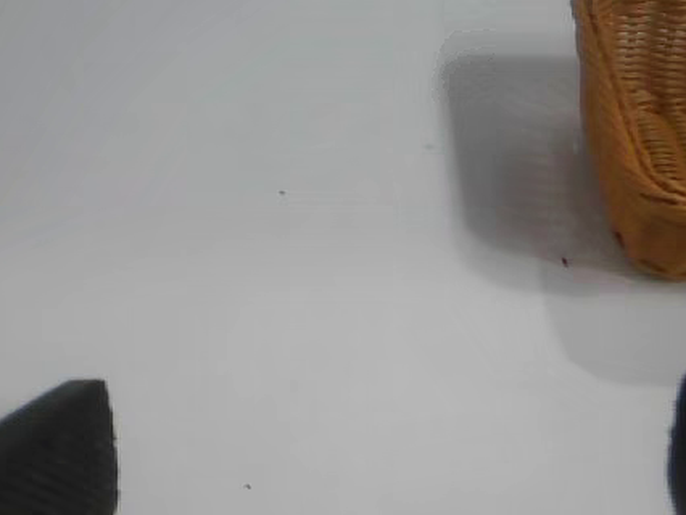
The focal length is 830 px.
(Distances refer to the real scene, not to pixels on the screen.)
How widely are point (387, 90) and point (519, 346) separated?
213mm

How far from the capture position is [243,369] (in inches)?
16.19

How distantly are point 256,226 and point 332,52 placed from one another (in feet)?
0.547

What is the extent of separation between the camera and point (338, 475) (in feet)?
1.234

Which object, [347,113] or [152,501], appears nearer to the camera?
[152,501]

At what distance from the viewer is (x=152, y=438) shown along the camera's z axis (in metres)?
0.387

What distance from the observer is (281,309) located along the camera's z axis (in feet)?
1.429

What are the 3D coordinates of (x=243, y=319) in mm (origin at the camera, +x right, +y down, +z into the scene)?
(-50, 32, 431)

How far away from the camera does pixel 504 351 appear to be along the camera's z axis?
420mm

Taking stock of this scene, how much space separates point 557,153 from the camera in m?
0.516

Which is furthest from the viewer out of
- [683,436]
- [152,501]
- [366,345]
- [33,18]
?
[33,18]

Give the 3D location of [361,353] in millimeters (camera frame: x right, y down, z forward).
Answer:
(9, 48, 418)

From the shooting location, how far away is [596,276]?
0.452m

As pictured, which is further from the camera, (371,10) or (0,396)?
(371,10)

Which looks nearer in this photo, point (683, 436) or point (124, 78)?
point (683, 436)

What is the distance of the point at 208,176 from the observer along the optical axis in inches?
19.65

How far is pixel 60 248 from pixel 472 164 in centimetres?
24.2

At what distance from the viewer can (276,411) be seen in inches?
15.62

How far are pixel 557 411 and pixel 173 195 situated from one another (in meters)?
0.247

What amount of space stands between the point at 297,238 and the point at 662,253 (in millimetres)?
196

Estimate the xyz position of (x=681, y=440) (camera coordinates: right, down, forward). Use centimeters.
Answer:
(4.9, 2.7, 11.8)

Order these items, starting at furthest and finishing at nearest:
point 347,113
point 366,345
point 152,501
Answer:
point 347,113 > point 366,345 > point 152,501

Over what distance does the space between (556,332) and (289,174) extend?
0.183 meters
